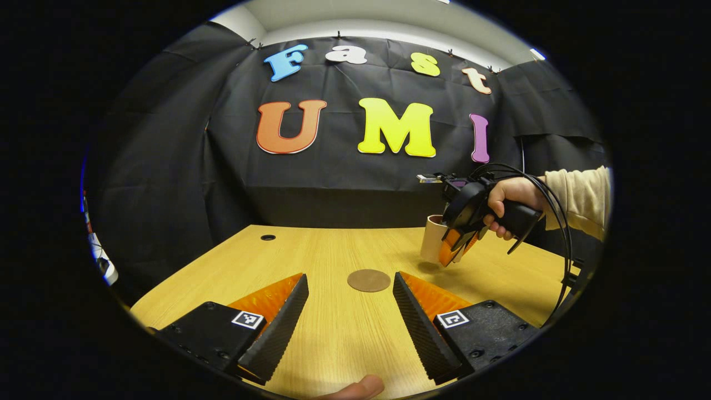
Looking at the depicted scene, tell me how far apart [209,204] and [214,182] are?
101 mm

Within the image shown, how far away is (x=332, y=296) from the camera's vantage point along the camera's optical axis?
0.884ft

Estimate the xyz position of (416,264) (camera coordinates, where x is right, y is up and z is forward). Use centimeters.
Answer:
(15.7, -16.9, 39.8)

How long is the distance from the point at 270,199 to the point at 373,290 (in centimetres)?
53.3

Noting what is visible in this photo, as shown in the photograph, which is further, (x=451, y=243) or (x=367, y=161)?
(x=367, y=161)

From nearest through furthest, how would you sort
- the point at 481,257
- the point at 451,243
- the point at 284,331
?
1. the point at 284,331
2. the point at 451,243
3. the point at 481,257

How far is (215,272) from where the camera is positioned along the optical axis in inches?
10.61

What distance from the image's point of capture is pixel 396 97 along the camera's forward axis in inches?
26.01

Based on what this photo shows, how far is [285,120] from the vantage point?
61.5cm

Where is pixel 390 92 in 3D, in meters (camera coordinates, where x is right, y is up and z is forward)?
(0.169, 0.584, 0.656)

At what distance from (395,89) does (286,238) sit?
85.4 centimetres

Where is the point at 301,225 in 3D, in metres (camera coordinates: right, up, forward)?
(-0.202, -0.094, 0.668)

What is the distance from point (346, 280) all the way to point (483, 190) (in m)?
0.310

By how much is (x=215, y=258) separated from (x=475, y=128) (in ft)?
3.911

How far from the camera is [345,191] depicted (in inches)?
26.48

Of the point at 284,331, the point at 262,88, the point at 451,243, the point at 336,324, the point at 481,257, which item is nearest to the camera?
the point at 284,331

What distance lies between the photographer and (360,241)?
21.75 inches

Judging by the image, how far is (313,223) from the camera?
67.2 centimetres

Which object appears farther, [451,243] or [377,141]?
[377,141]

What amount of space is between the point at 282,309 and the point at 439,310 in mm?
97

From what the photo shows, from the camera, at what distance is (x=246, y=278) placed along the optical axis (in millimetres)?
283

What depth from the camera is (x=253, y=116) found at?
0.581 m

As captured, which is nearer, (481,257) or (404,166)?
(481,257)
